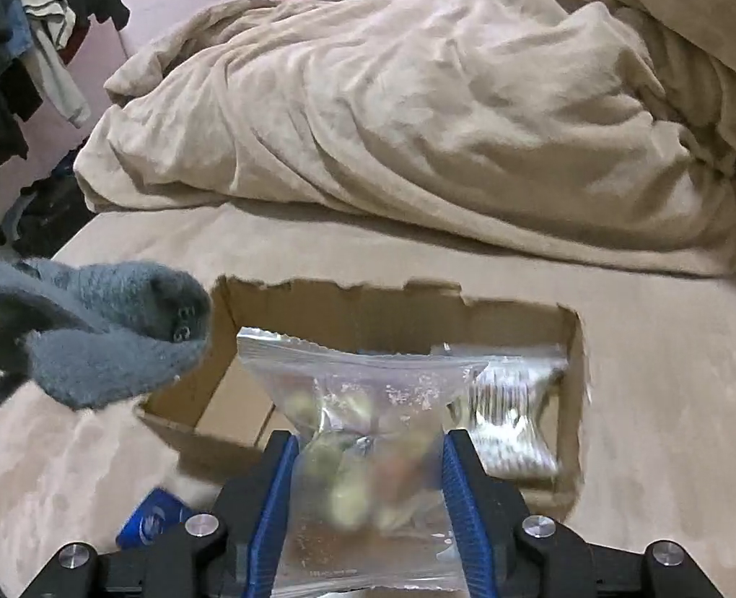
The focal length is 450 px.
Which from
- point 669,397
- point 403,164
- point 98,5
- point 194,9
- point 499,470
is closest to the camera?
point 499,470

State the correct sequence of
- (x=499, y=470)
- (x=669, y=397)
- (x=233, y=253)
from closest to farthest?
(x=499, y=470) → (x=669, y=397) → (x=233, y=253)

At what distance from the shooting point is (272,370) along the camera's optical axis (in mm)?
131

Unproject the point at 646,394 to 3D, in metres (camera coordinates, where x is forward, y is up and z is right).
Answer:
(0.264, -0.065, 0.197)

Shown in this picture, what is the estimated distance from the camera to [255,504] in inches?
3.29

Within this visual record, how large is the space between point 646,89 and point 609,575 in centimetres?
39.6

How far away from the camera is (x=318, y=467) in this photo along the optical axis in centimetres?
11.7

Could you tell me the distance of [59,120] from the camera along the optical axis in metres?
1.360

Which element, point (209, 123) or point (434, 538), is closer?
point (434, 538)

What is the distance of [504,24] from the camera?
436 mm

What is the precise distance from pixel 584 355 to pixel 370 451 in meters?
0.149

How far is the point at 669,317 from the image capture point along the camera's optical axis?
31.1 cm

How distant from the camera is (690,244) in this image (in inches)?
13.30

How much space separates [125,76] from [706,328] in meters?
0.820

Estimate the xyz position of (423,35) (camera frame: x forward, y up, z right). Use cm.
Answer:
(42.4, 29.0, 6.1)

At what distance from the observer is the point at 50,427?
1.052 feet

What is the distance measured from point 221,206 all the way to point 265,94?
0.162m

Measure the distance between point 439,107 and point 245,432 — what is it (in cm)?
31.5

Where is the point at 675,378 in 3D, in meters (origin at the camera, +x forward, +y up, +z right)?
(0.268, -0.055, 0.227)

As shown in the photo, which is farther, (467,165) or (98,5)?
(98,5)

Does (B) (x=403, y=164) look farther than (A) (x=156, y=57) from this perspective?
No

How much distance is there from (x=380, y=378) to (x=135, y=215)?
0.604m

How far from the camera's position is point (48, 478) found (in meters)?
0.283
